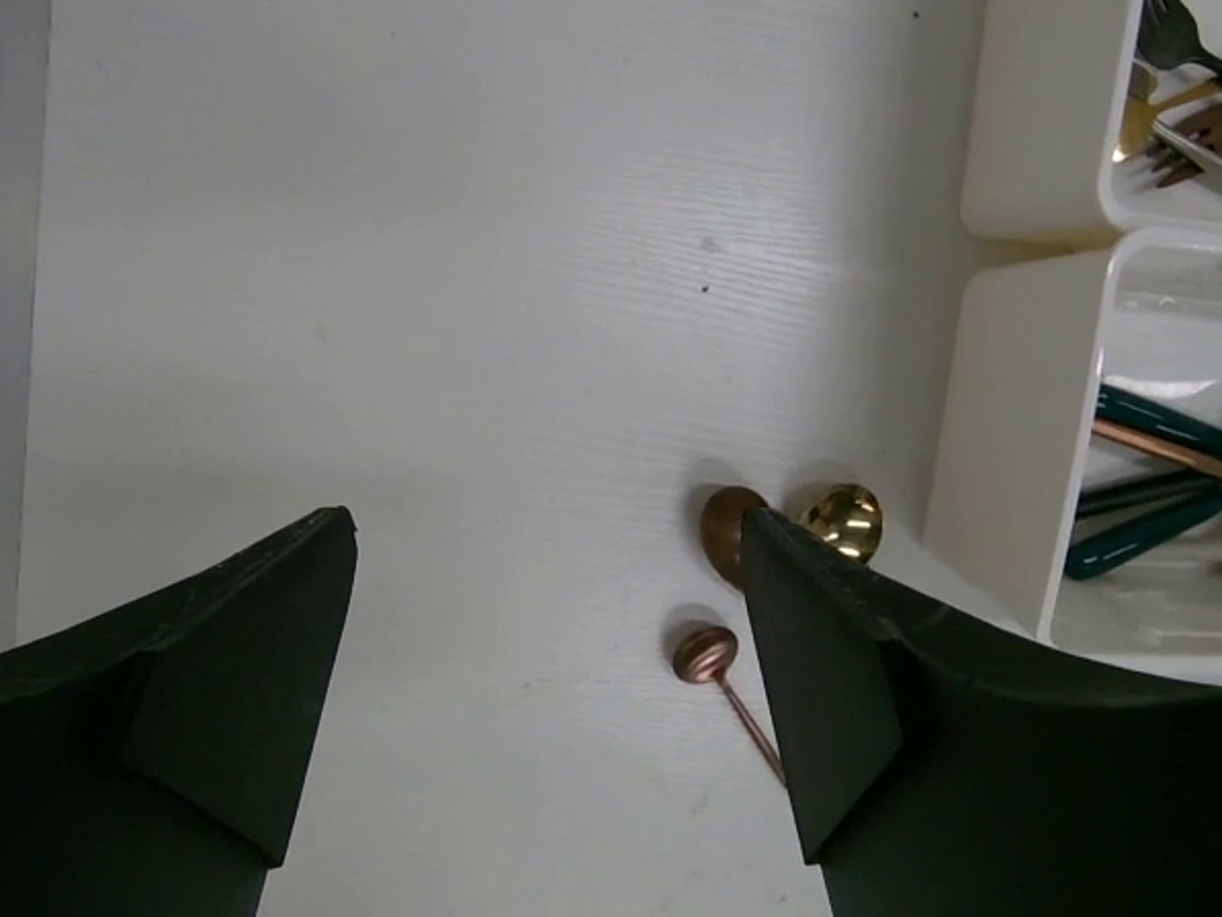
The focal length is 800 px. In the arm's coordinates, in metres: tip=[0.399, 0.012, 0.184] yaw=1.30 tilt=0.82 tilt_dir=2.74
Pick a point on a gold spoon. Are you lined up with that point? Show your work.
Gold spoon: pixel (1143, 113)
Going straight down, the gripper lands at: (501, 443)
Offset right in the picture ≈ 0.252 m
Offset up in the picture ≈ 0.128 m
Picture right, in the arm's axes = (cos(yaw), sin(yaw)) = (cos(1.30), sin(1.30)) = (0.267, 0.964)
Picture up, in the arm's axes = (-sin(yaw), cos(yaw)) = (-0.964, 0.267)
Move = offset right × picture right + offset up × picture up = 0.252 × (0.267, 0.964) + 0.128 × (-0.964, 0.267) = (-0.056, 0.277) m
New position = tip + move = (0.399, 0.012) + (-0.056, 0.277) = (0.343, 0.289) m
Length of the move = √((-0.056)² + 0.277²) = 0.283 m
Lined up (within 0.02 m)? 0.283 ≥ 0.02, so no
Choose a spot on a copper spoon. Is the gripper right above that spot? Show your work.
Copper spoon: pixel (705, 656)
Going straight down, the gripper lands at: (501, 443)
Offset right in the picture ≈ 0.082 m
Offset up in the picture ≈ -0.088 m
Picture right, in the arm's axes = (cos(yaw), sin(yaw)) = (cos(1.30), sin(1.30)) = (0.267, 0.964)
Picture up, in the arm's axes = (-sin(yaw), cos(yaw)) = (-0.964, 0.267)
Move = offset right × picture right + offset up × picture up = 0.082 × (0.267, 0.964) + (-0.088) × (-0.964, 0.267) = (0.107, 0.056) m
New position = tip + move = (0.399, 0.012) + (0.107, 0.056) = (0.506, 0.068) m
Length of the move = √(0.107² + 0.056²) = 0.121 m
Lined up (within 0.02 m)? 0.121 ≥ 0.02, so no
